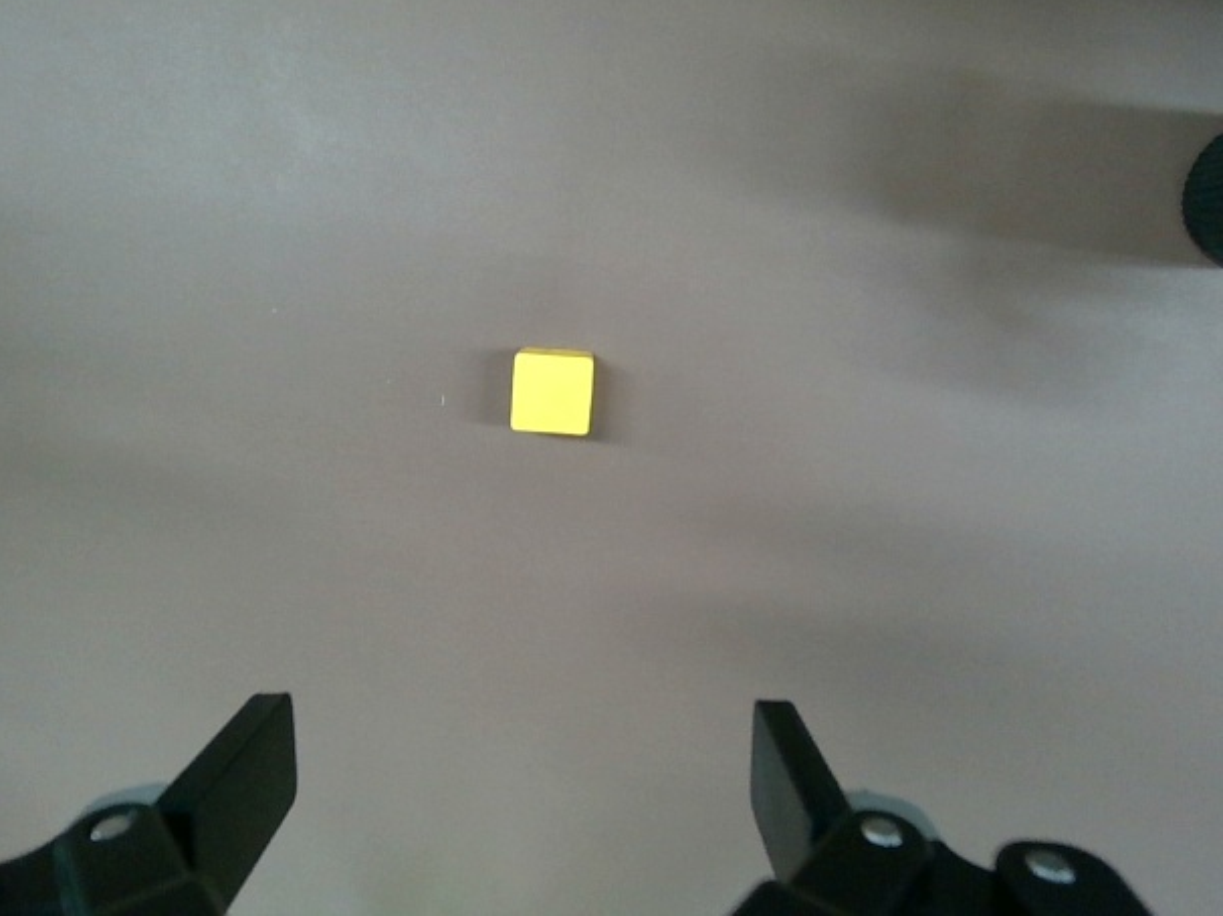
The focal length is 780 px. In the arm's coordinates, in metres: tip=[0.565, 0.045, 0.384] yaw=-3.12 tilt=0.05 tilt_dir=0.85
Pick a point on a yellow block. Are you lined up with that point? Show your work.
Yellow block: pixel (551, 376)
Where the gripper would land: (579, 436)
Offset right in the image ≈ -0.016 m
Offset up in the image ≈ 0.046 m
Image right, in the arm's axes = (cos(yaw), sin(yaw)) = (cos(-3.12), sin(-3.12)) = (-1.000, -0.022)
Image up, in the arm's axes = (-sin(yaw), cos(yaw)) = (0.022, -1.000)
Move = offset right × image right + offset up × image up = -0.016 × (-1.000, -0.022) + 0.046 × (0.022, -1.000) = (0.017, -0.046) m
Goal = tip + move = (0.565, 0.045) + (0.017, -0.046) = (0.582, -0.001) m
Length of the move = √(0.017² + (-0.046)²) = 0.049 m
Lined up (within 0.02 m)? 0.049 ≥ 0.02, so no
